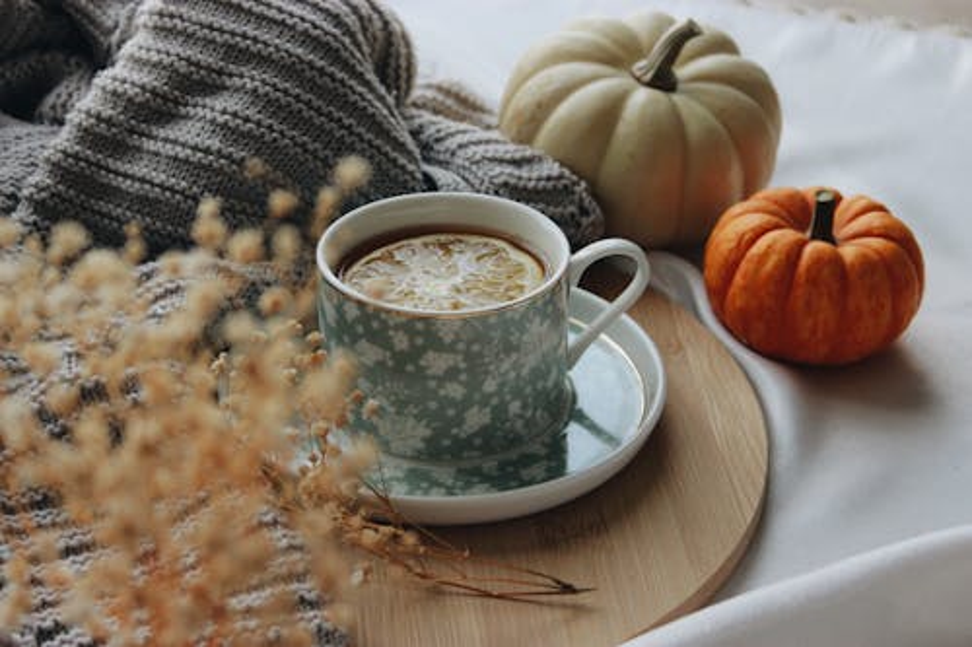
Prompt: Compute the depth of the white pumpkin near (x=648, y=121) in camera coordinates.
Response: 72.0cm

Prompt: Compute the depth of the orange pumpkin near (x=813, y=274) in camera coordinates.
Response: 65.6cm

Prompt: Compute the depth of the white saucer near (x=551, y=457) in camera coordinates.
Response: 60.2cm

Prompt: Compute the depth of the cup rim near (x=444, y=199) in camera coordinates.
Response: 62.5cm

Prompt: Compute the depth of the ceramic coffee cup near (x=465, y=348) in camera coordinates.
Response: 57.5cm

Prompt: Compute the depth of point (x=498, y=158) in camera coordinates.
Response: 71.3cm

